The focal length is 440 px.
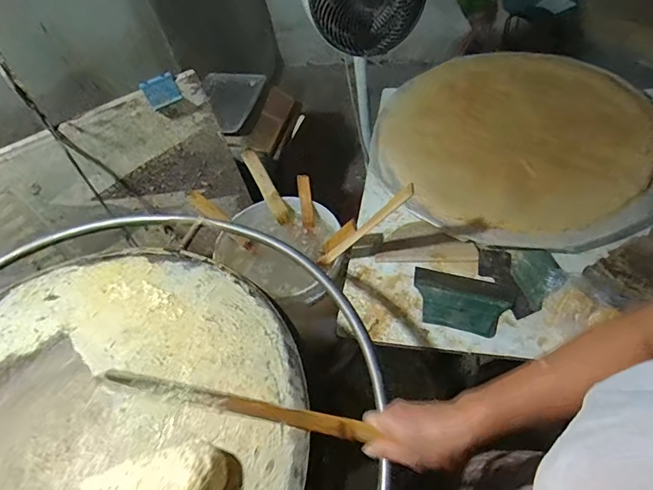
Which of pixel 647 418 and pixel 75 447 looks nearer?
pixel 647 418

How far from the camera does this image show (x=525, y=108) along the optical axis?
1.143 metres

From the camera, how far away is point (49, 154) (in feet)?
2.941

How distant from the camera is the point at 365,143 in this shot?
1513mm

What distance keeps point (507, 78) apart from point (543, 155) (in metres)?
0.314

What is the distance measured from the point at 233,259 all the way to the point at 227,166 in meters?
0.245

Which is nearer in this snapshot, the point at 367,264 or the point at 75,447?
the point at 75,447

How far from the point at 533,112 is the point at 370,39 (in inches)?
18.53

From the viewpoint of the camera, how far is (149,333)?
2.196 ft

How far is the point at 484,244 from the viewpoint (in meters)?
0.885

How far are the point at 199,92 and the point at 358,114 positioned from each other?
602 millimetres

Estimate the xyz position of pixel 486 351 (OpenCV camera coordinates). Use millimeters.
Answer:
(288, 192, 774)

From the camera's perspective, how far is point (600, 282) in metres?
0.758

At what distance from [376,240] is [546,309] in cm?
37.0

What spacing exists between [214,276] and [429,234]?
1.487ft

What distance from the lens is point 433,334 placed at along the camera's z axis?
31.53 inches

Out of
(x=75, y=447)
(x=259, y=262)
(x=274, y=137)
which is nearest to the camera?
(x=75, y=447)

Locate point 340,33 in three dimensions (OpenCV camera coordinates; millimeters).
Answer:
(37, -521, 1088)

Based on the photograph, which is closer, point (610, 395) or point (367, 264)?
point (610, 395)

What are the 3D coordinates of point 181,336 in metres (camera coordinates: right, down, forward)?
(-0.209, 0.132, 0.658)

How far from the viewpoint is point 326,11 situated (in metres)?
1.060

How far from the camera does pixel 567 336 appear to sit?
29.05 inches

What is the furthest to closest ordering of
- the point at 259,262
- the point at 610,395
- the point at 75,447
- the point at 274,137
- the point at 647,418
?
the point at 274,137, the point at 259,262, the point at 75,447, the point at 610,395, the point at 647,418
